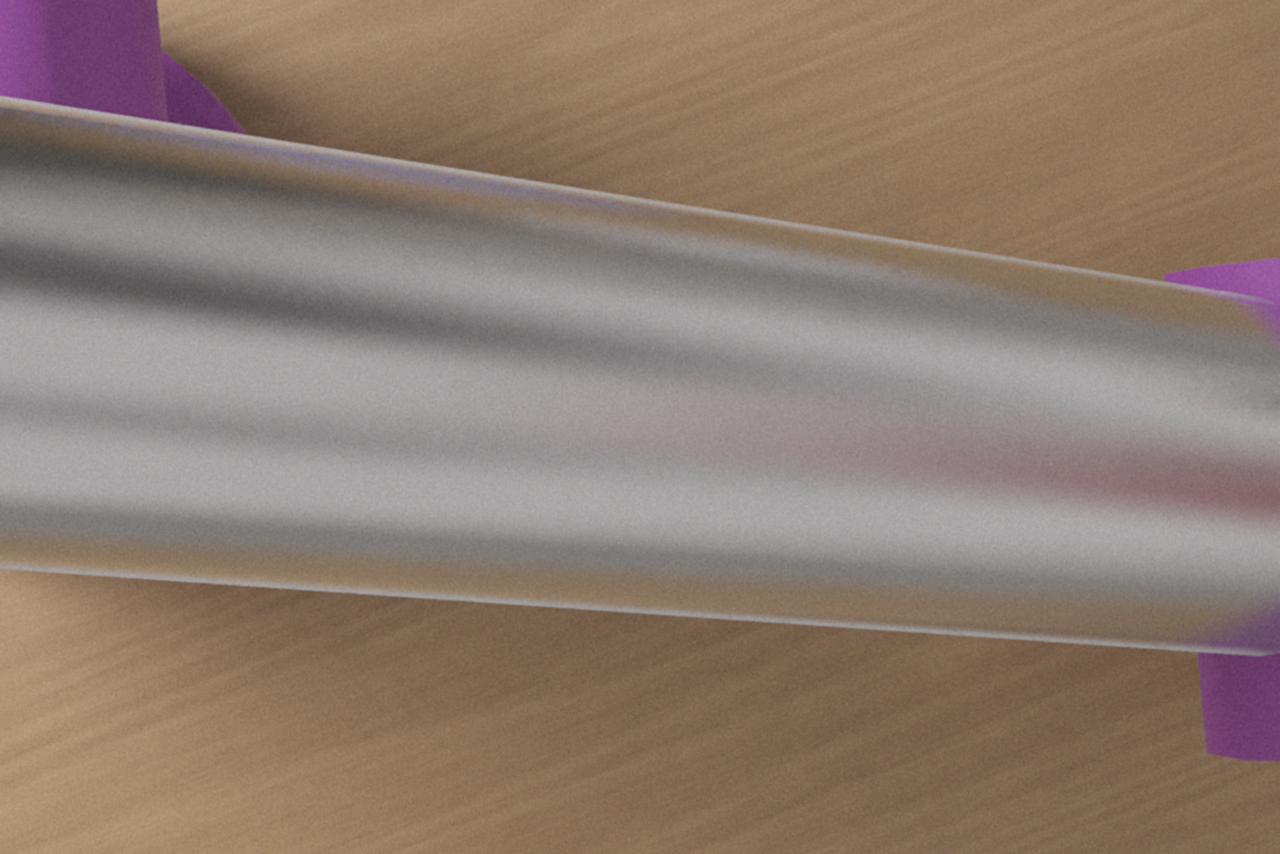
the point at column 1062, row 507/the point at column 1199, row 746 closer to camera - the point at column 1062, row 507
depth reading for the point at column 151, row 4 - 0.705 m
farther from viewpoint the point at column 335, row 829 vs the point at column 223, row 261 - the point at column 335, row 829
range the point at column 223, row 261 to the point at column 151, row 4 - 0.216 m
direct distance the point at column 335, row 829–the point at column 1199, row 746 - 0.199 m
dist the point at column 481, row 40 to the point at column 1062, row 507 - 0.249 m
the point at column 806, row 228 distance from viewpoint - 0.600 m
viewer distance to the point at column 481, row 40 - 0.800 m
